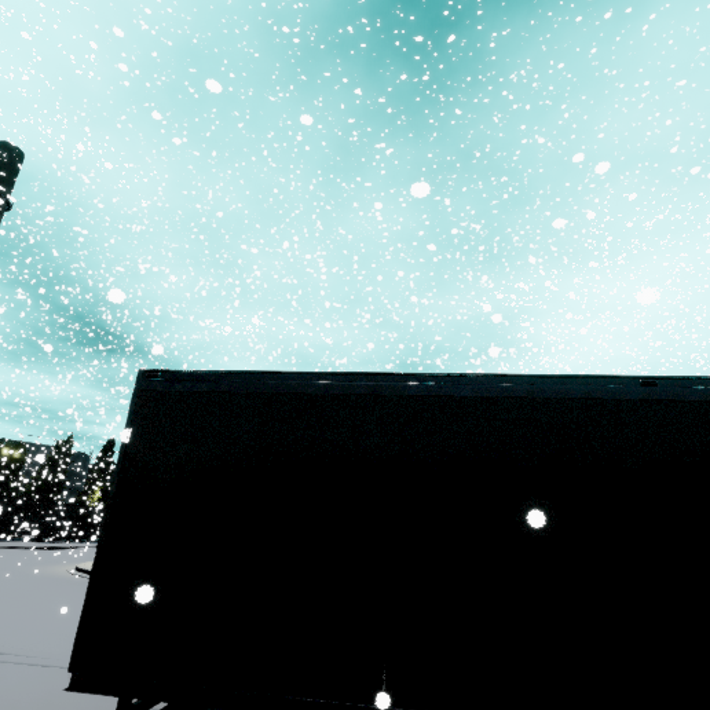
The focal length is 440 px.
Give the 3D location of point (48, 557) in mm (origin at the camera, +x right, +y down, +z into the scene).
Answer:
(-21256, 14322, 29531)

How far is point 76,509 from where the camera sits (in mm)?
51024

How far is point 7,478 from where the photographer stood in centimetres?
5656

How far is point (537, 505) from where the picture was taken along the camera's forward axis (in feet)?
12.0

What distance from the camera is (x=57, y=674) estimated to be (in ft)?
20.3

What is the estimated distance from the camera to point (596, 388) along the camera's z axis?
13.1ft

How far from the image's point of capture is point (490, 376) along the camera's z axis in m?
4.19

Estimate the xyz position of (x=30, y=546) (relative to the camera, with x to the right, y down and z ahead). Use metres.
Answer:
(-27.42, 16.52, 36.06)

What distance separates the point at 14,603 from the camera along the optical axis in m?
12.8

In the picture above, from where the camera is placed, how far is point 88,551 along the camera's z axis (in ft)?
130

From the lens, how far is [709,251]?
256 inches

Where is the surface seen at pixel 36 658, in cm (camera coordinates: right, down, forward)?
(-518, 499, 679)

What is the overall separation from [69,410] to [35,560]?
67.7ft
